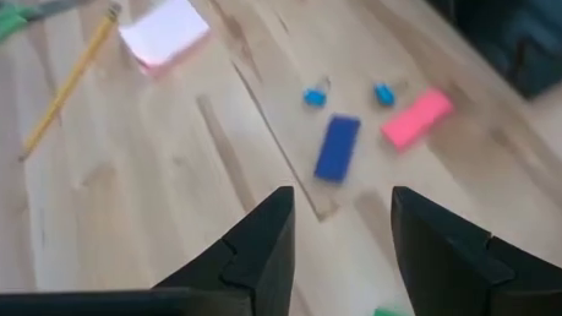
Q1. In normalised coordinates running from -1 at the right edge to +1 at the left edge, is the pink eraser seen at (412, 123)'s horizontal coordinate negative or positive?
A1. negative

Q2. When the pink eraser seen at (412, 123) is dragged toward the photo's centre, which side of it leads, left or right?
A2. left

